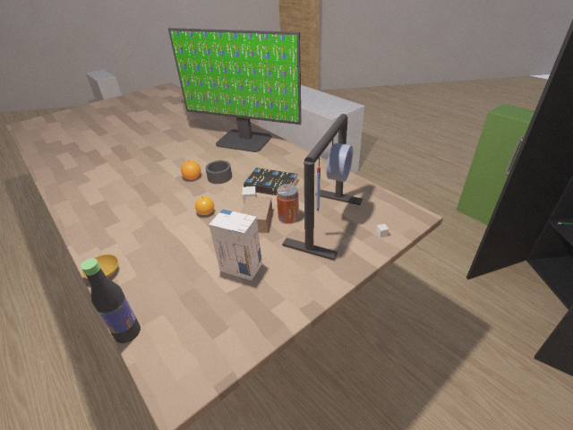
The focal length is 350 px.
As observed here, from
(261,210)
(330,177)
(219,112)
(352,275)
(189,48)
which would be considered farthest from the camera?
(219,112)

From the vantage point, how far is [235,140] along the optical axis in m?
1.573

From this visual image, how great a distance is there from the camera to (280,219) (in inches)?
43.74

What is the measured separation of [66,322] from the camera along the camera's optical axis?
5.435ft

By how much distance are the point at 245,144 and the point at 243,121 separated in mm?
101

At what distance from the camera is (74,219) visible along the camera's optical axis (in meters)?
1.178

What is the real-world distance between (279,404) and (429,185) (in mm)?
1758

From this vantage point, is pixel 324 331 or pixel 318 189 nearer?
pixel 318 189

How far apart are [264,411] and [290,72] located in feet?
4.198

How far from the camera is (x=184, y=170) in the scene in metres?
1.298

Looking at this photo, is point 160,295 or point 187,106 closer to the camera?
point 160,295

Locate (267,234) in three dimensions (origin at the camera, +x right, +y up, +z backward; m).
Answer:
(-0.060, -0.060, -1.074)

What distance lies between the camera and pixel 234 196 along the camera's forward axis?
48.86 inches

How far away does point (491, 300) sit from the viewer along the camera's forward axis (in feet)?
5.410

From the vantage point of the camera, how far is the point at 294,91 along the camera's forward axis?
53.20 inches

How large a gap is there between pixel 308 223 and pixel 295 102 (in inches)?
25.43

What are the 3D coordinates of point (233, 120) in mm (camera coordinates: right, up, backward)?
(-272, 483, -1774)
